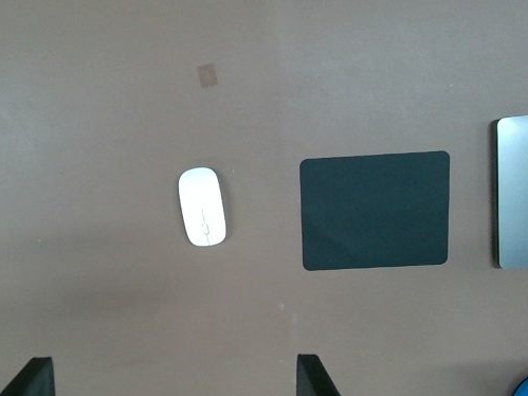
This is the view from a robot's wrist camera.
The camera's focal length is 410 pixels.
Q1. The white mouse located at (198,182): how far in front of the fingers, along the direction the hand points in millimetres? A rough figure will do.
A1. The white mouse located at (198,182): 427mm.

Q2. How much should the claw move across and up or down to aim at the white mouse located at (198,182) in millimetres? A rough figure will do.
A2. Shift 3mm to the right and 61mm up.

